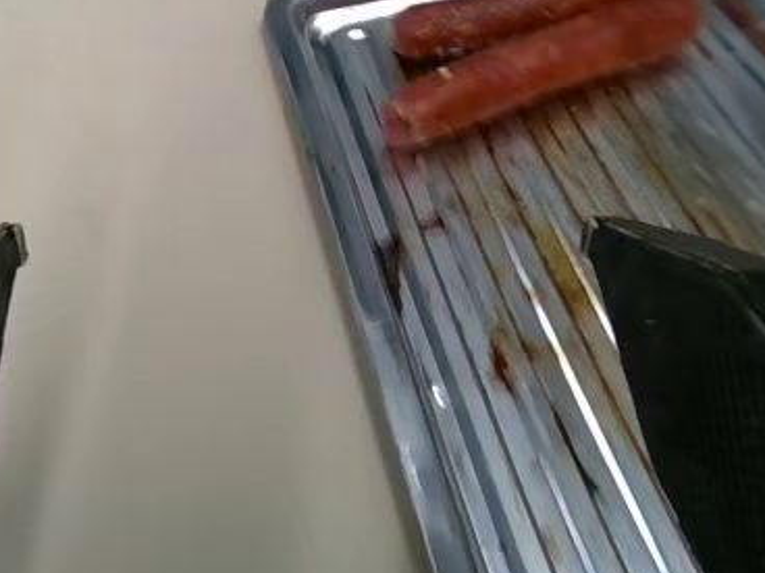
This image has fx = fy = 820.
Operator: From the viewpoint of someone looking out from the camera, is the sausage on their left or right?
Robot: Right
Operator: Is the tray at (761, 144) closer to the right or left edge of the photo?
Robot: Right
